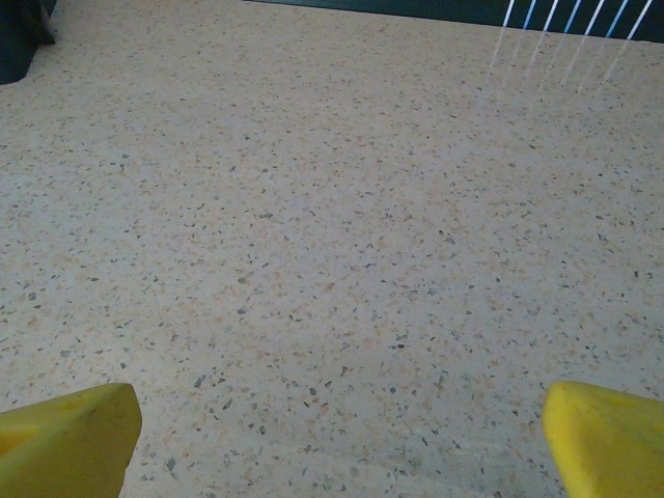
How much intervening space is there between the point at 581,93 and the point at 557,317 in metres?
0.217

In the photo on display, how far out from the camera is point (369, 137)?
27.5 cm

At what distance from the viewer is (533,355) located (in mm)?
180

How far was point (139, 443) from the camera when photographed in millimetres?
155

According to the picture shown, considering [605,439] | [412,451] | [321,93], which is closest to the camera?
[605,439]

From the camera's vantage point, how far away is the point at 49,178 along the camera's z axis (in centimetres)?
24.6

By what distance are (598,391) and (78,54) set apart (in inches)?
16.71

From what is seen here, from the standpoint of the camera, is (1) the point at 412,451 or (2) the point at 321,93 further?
(2) the point at 321,93

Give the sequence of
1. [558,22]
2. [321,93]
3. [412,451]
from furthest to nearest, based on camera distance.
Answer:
[558,22] → [321,93] → [412,451]

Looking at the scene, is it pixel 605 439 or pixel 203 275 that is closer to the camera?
pixel 605 439

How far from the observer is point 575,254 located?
21.5 centimetres

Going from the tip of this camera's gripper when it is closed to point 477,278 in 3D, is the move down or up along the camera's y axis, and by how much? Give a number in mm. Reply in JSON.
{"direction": "up", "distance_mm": 22}

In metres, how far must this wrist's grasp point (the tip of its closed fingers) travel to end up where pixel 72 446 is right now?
0.053

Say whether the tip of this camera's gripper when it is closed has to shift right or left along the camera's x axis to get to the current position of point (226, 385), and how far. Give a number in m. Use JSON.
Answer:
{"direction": "left", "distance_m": 0.046}

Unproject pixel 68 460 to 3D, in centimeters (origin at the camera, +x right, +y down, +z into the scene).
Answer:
(-4.7, 3.7, 7.1)

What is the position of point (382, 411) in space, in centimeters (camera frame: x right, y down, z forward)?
(2.0, 6.4, 16.4)

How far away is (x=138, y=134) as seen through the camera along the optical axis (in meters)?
0.274

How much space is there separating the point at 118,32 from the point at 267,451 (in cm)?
39.0

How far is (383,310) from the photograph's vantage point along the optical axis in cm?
19.3

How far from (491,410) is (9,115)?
35.7 cm

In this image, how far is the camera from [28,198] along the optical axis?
0.770 ft

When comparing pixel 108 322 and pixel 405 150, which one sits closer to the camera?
pixel 108 322

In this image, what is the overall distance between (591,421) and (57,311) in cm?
21.2

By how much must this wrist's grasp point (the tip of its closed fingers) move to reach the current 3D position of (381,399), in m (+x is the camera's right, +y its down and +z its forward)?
(0.018, 0.026, 0.073)

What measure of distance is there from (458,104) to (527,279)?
0.158 meters

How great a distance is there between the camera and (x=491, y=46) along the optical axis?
0.361 m

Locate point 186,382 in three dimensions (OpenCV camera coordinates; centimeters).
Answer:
(-6.2, 5.4, 17.0)
